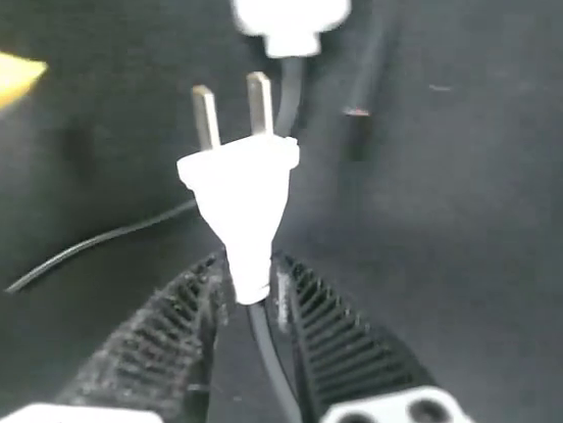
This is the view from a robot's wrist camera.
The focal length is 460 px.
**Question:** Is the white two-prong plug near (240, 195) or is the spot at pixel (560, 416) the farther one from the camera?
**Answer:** The spot at pixel (560, 416).

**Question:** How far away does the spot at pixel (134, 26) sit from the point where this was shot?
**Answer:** Approx. 5.8in.

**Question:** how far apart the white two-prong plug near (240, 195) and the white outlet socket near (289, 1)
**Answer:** Approx. 2.3in.

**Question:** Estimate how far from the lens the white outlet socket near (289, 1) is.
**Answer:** Approx. 5.1in.

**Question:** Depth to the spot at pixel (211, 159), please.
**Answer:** Approx. 4.5in.

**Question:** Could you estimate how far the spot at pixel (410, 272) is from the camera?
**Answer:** Approx. 6.5in.

